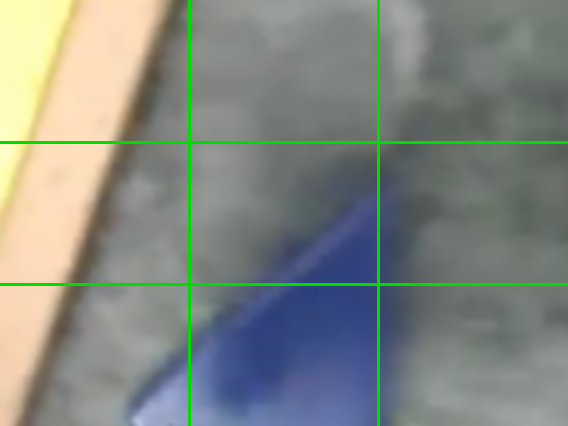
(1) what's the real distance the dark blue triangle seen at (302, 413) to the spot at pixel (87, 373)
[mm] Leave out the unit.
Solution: 35
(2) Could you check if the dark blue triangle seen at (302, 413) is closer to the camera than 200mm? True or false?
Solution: True.
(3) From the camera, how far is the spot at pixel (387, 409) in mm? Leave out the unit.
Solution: 155
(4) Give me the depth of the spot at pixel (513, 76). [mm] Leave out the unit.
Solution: 141
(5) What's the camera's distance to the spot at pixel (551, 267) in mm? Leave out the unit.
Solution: 148
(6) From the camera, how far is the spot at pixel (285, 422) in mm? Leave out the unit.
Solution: 151
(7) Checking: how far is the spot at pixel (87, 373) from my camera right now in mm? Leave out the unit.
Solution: 158
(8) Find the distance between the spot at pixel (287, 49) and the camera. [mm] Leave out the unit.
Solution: 143
